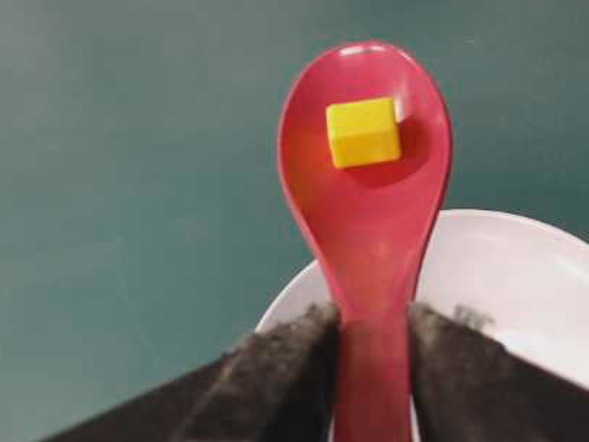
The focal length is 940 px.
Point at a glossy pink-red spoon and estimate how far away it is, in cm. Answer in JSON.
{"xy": [363, 215], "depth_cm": 17.8}
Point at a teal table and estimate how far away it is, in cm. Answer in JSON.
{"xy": [75, 159], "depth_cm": 48.1}
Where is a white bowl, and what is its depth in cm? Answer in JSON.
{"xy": [550, 301], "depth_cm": 34.9}
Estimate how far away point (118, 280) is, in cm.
43.7
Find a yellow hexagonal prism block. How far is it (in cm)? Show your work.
Pixel: (360, 131)
Edge pixels: (329, 138), (398, 128)
Span in the image = √((398 - 329)² + (138 - 128)²) = 70 px
Actual span ≈ 1.3 cm
Distance from the camera = focal length × actual span / span in the image = 940 × 1.3 / 70 = 17.5 cm
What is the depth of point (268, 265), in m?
0.429
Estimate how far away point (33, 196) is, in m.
0.472
